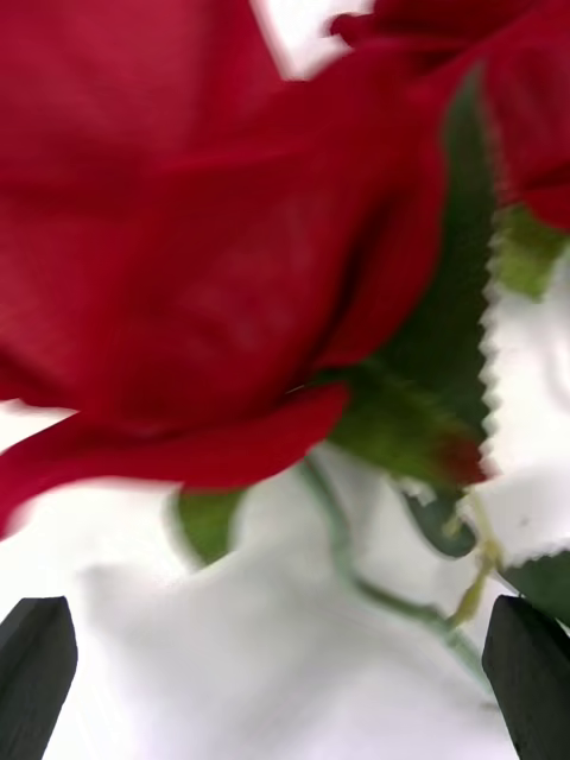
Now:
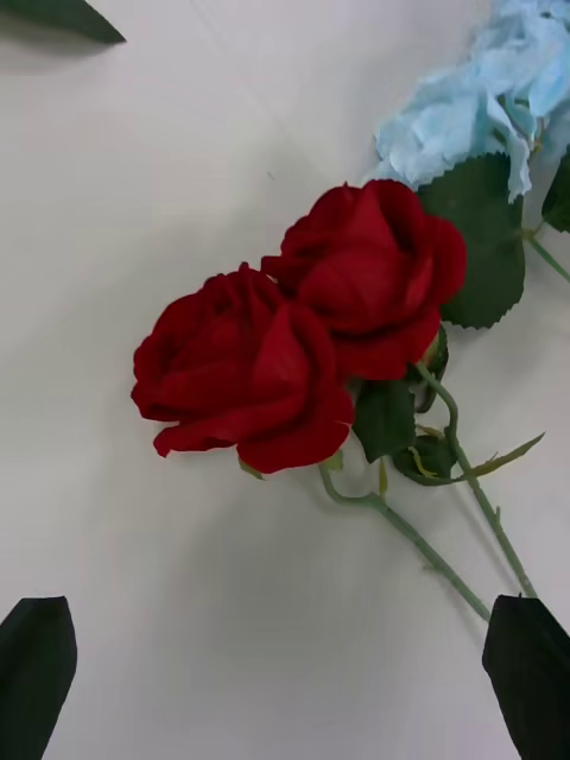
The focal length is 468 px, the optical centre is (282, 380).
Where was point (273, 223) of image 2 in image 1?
out of view
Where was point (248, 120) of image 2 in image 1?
out of view
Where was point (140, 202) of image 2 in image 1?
out of view
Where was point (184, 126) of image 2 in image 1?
out of view
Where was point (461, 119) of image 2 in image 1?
out of view
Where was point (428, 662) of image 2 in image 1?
out of view
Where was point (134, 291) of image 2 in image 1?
out of view
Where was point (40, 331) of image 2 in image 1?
out of view
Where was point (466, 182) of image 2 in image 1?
out of view
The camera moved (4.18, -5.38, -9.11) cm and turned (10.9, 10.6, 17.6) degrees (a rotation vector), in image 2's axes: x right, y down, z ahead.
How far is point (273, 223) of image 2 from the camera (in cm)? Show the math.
In image 1: out of view, so can't triangulate
Estimated depth ≈ 24.8 cm
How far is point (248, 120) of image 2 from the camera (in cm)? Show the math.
In image 1: out of view, so can't triangulate
Estimated depth ≈ 24.8 cm
